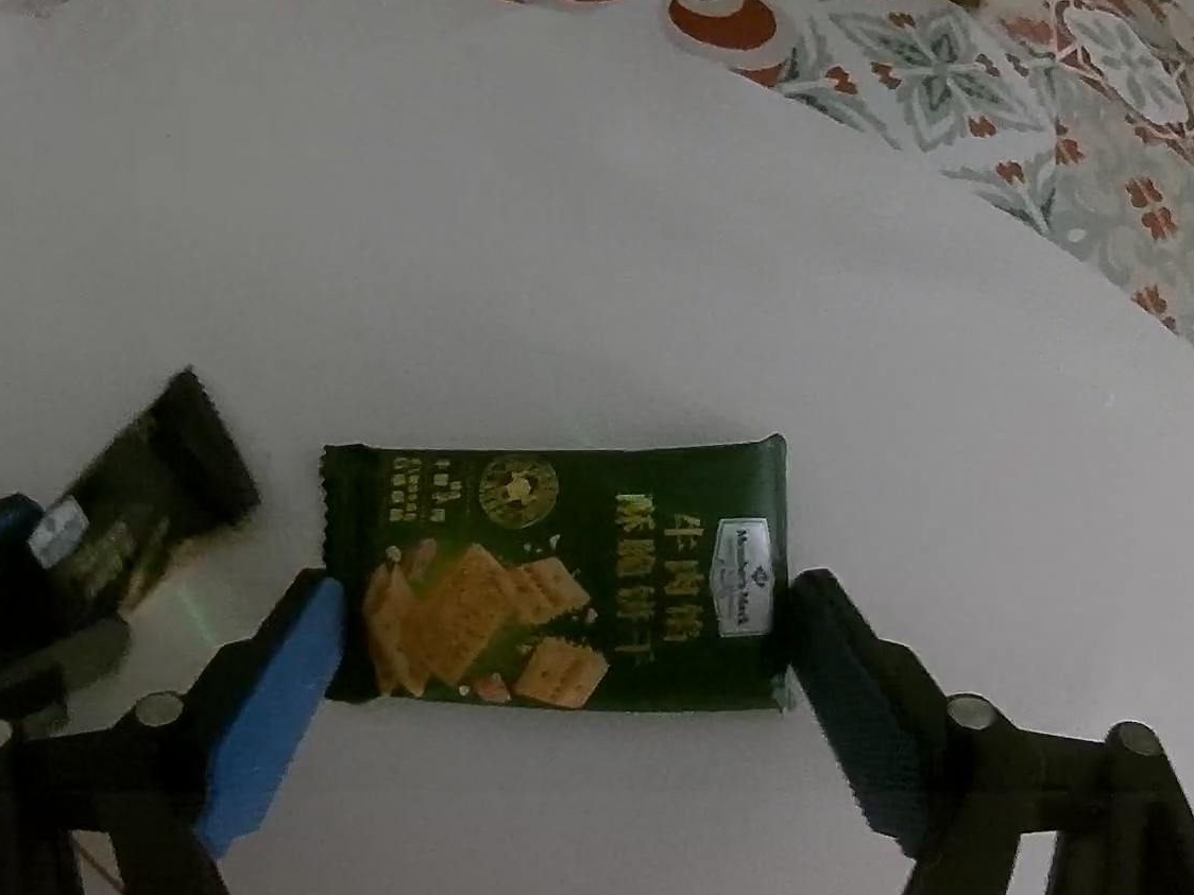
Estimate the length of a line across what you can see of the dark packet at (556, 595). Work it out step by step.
Actual size ≈ 4.4 cm
Endpoints: (553, 451), (559, 707)
Size in pixels = √((559 - 553)² + (707 - 451)²) = 256 px
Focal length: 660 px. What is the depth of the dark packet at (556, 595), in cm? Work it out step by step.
Depth = focal length × actual size / size in pixels = 660 × 4.4 / 256 = 11.3 cm
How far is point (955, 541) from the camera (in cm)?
11.8
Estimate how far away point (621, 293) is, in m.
0.138
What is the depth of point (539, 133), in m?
0.153
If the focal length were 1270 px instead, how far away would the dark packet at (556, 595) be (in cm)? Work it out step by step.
Depth = focal length × actual size / size in pixels = 1270 × 4.4 / 256 = 21.8 cm
